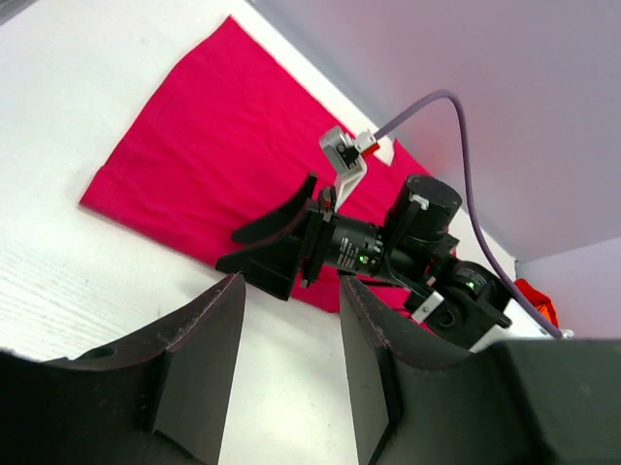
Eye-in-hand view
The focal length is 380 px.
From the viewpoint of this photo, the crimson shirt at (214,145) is 50 centimetres away.
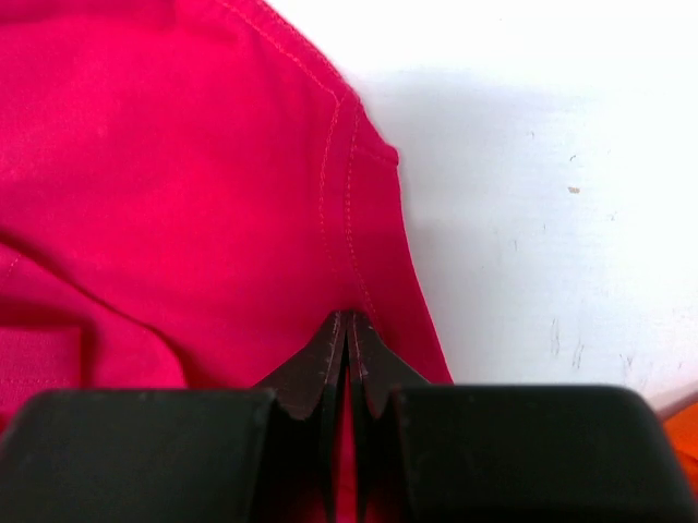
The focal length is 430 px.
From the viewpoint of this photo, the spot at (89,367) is 15 centimetres away.
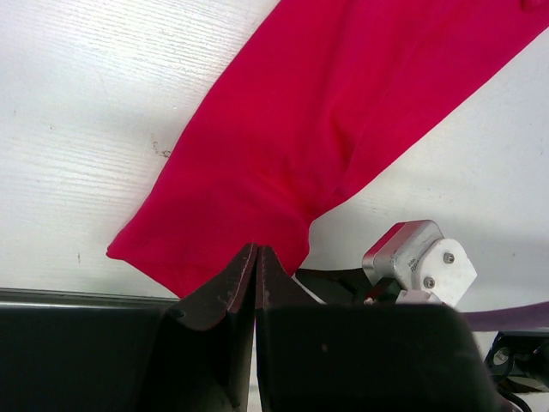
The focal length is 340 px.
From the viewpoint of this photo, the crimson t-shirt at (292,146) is 29 centimetres away.
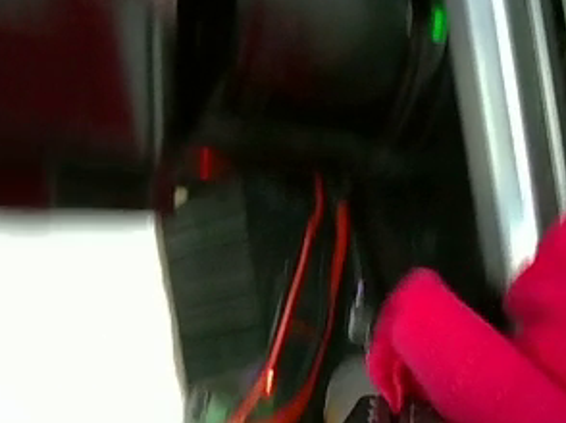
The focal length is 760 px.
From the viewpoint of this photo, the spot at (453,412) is 15 centimetres away.
